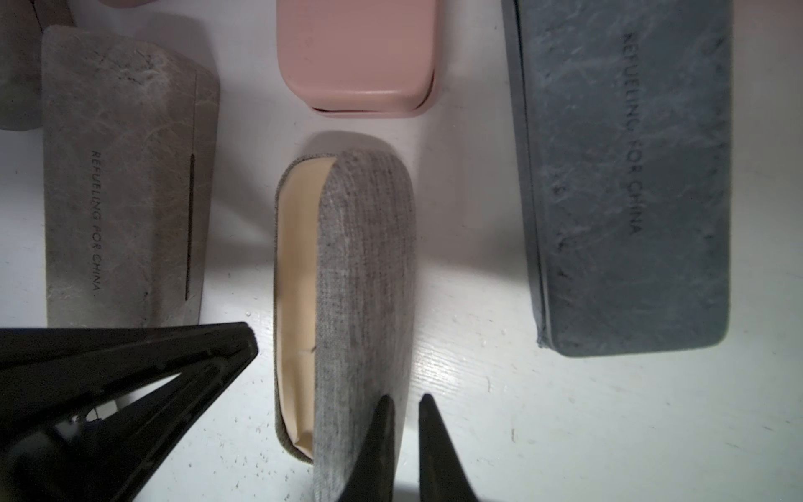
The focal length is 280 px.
Operator: How much should the hand move in the plane perpendicular to the gripper's axis to point right at the taupe leather-look case near (126, 186)? Tell me briefly.
Robot: 133 mm left and 53 mm up in the tool frame.
Operator: How much should the hand move in the plane perpendicular to the gripper's axis to point right at the blue-grey case near (625, 174)? Tell me briefly.
Robot: 84 mm right and 64 mm up in the tool frame.
Operator: Can you tell how far the blue-grey case near (625, 174) is from the camera? Tell me briefly.
Robot: Roughly 106 mm from the viewpoint.
